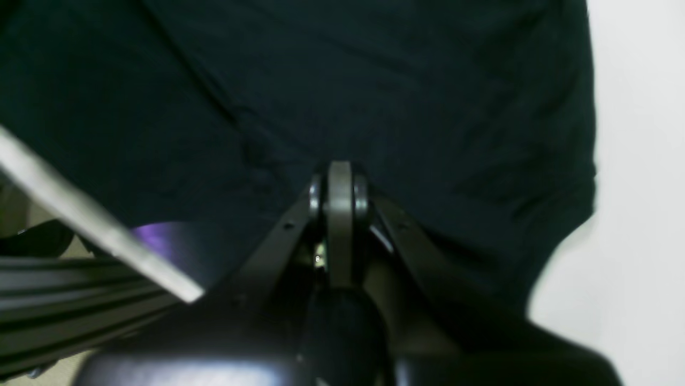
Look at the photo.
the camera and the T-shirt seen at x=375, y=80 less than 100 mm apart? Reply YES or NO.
NO.
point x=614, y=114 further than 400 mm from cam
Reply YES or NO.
NO.
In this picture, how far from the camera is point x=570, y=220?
216 mm.
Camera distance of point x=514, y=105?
239 mm.
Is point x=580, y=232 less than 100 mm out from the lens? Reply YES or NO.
NO.
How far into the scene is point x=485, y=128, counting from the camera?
235 mm.
